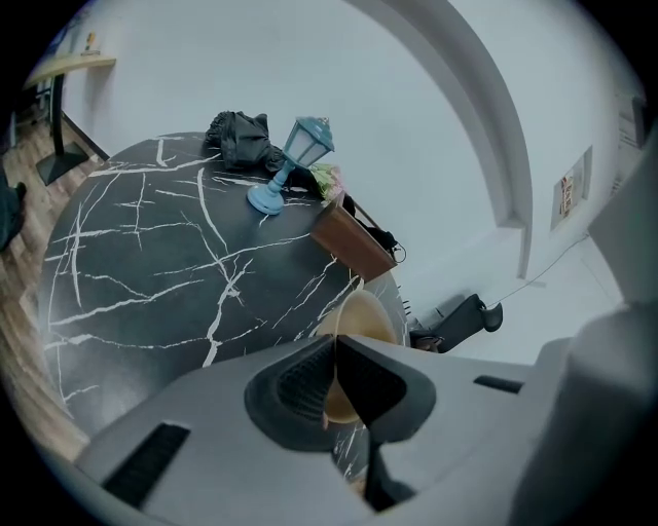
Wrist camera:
Out of the brown wooden box at (349,241) and the blue lantern at (297,153), which one is the farther away?
Answer:
I'd go with the brown wooden box.
am i right that the black bag at (242,139) is further from camera than pixel (473,240)
Answer:
No
distance from camera to pixel (340,138)?
Answer:
About 468 mm.
Give me the range from the camera to pixel (429,259).
Answer:
Around 851 mm.
